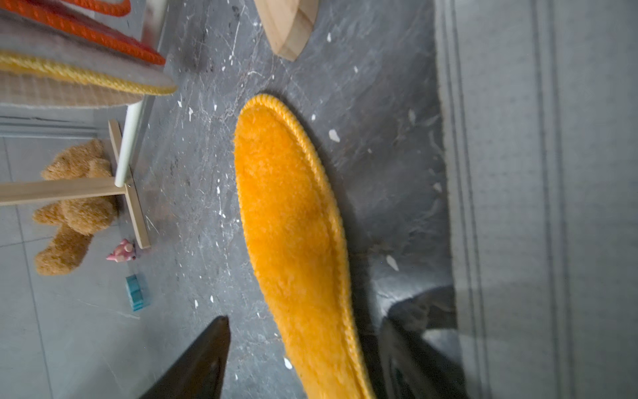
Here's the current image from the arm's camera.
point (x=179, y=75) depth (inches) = 8
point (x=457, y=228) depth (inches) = 3
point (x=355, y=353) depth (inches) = 4
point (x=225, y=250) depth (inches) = 8
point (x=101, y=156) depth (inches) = 23
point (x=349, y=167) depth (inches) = 4
